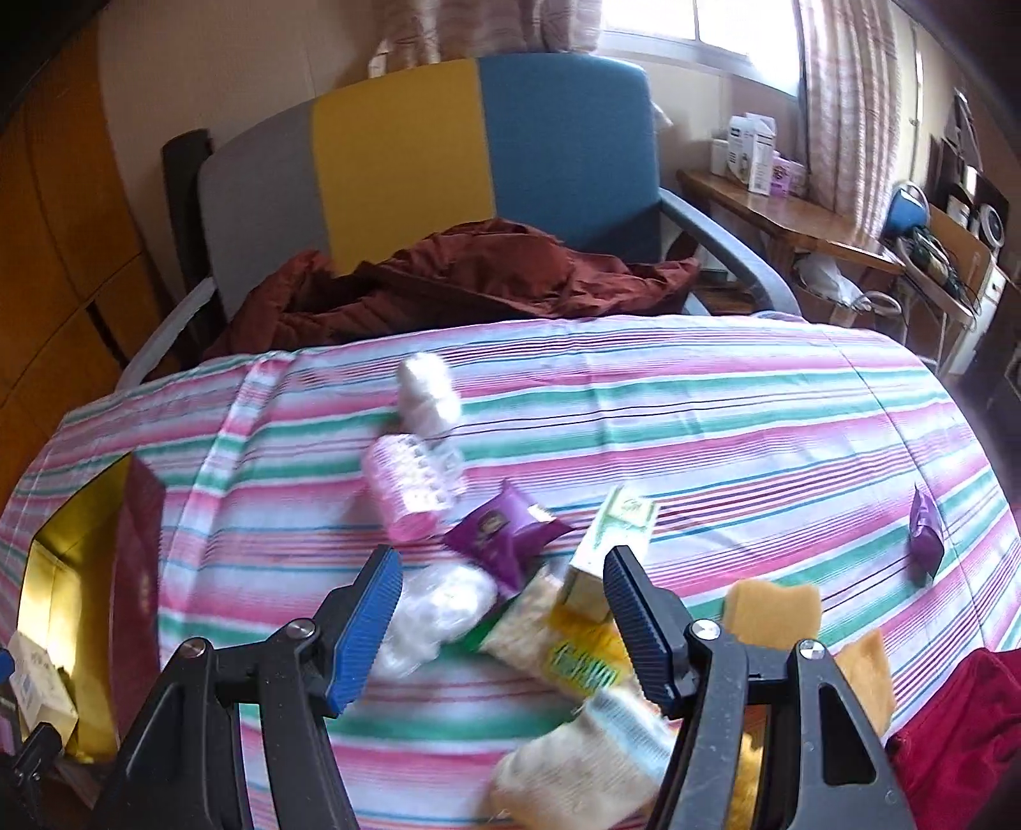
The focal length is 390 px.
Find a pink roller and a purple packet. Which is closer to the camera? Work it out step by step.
Pink roller: pixel (415, 491), depth: about 22.7 cm
Purple packet: pixel (503, 530), depth: about 20.6 cm
Compare the depths: 20.6 < 22.7
Answer: purple packet
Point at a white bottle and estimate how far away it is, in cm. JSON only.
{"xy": [427, 389], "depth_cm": 28.2}
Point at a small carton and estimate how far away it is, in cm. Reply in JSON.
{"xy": [609, 530], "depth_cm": 18.9}
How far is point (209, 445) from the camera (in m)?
0.311
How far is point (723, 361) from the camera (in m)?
0.324
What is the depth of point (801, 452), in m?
0.250
